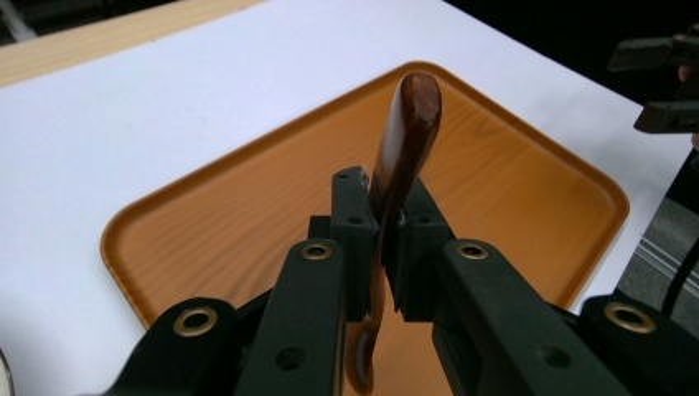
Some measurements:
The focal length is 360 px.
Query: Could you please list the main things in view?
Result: A tray, a brown utensil, black grippers and a white table
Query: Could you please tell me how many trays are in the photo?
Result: There is one tray.
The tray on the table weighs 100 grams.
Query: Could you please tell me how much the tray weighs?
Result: 100 grams
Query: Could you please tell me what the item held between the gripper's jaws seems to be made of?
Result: It seems to be made of wood.
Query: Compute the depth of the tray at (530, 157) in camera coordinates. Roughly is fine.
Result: 36 cm or so.
